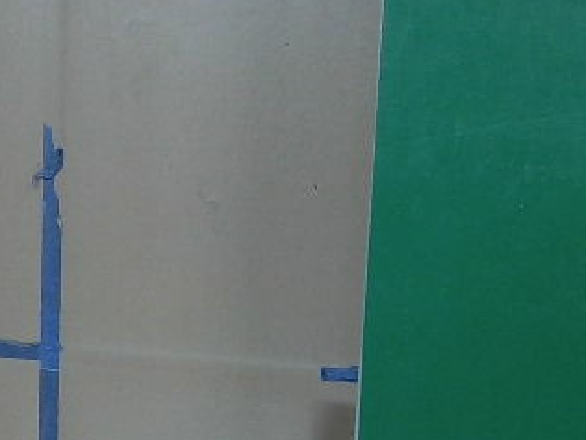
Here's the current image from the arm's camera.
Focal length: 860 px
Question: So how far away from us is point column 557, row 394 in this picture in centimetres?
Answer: 33.7 cm

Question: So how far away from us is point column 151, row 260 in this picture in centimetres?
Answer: 42.7 cm

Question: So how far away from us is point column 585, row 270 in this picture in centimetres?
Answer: 33.2 cm

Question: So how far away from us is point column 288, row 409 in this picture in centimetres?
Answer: 42.4 cm

